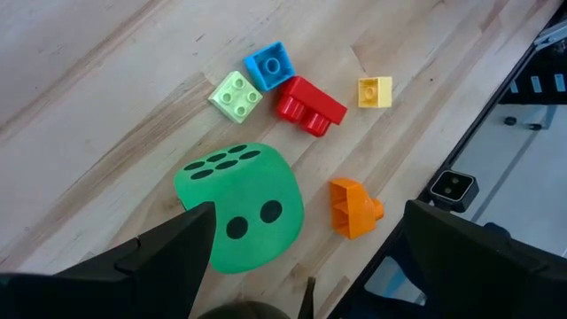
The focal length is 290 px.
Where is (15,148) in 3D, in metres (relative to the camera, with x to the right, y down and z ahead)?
(-0.186, -0.009, 0.196)

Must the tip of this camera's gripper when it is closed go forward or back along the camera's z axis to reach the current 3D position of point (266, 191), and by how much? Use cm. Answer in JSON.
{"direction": "forward", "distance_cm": 9.5}

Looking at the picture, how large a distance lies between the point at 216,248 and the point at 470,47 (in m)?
0.432

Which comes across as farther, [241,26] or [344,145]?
[344,145]

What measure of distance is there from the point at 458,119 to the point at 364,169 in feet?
0.609

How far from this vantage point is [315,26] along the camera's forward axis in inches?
11.19

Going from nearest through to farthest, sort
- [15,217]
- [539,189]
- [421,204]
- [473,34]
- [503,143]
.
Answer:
[421,204] < [15,217] < [473,34] < [503,143] < [539,189]

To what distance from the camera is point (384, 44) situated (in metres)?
0.329

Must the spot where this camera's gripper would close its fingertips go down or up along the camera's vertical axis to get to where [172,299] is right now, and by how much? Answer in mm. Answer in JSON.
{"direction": "down", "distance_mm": 17}

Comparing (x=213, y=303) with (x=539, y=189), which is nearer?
(x=213, y=303)

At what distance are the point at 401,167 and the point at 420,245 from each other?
305mm

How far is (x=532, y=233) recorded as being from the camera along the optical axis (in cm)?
248.9

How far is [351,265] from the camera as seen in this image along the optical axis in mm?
368

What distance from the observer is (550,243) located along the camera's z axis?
2.707 metres

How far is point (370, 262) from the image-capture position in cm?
38.5

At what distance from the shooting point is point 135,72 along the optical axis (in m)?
0.220

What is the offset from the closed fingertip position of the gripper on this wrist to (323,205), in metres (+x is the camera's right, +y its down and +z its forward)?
(0.033, 0.030, 0.220)

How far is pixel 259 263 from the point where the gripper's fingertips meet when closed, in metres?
0.120

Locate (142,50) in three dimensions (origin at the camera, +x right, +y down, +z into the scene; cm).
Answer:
(-11.1, -8.6, 22.0)

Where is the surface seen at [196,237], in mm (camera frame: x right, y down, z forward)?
(-27, 23, 88)

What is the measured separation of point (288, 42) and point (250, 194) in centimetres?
15.9

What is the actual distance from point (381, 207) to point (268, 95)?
185 millimetres

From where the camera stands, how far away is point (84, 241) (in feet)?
0.737

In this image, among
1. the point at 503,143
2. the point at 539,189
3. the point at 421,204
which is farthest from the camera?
the point at 539,189

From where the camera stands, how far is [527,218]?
2400 millimetres

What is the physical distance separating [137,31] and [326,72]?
0.577ft

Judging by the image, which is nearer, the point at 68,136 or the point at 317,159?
the point at 68,136
